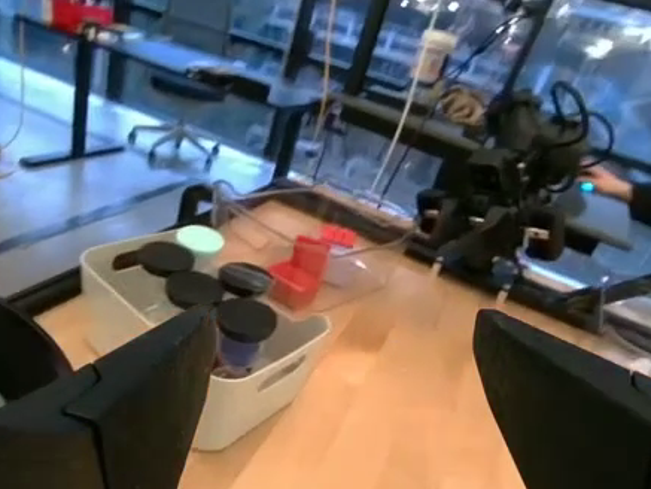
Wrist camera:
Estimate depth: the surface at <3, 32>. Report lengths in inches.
155.1 inches
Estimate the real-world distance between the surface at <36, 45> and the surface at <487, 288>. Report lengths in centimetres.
447.2 centimetres
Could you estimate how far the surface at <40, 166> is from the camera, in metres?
2.582 metres
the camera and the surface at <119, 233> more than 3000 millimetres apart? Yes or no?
No
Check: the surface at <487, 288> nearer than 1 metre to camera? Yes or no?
Yes
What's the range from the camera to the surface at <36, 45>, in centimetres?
388.8 centimetres
